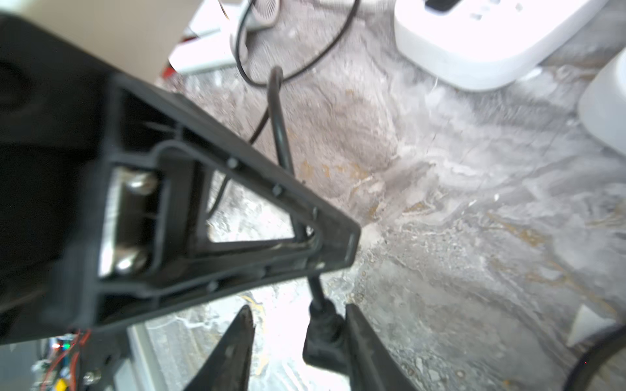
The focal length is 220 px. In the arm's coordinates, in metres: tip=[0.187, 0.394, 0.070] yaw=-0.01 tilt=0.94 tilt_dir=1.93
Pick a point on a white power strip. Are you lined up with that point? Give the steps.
White power strip: pixel (481, 44)
Where the gripper would land if lowered vertically: (305, 316)
Gap right in the image ≈ 0.102 m
Gap up in the image ≈ 0.134 m
Image right, in the arm's axes = (cos(yaw), sin(yaw)) = (cos(-0.01), sin(-0.01)) = (1.000, -0.010)
Image up, in the arm's axes = (-sin(yaw), cos(yaw)) = (0.010, 1.000)
Move = gap right × image right + gap up × image up = 0.102 × (1.000, -0.010) + 0.134 × (0.010, 1.000) = (0.103, 0.133) m
Target = tip + move = (0.187, 0.394) + (0.103, 0.133) = (0.290, 0.527) m
Length of the move = √(0.103² + 0.133²) = 0.168 m
Lined up (within 0.02 m)? 0.168 ≥ 0.02, so no
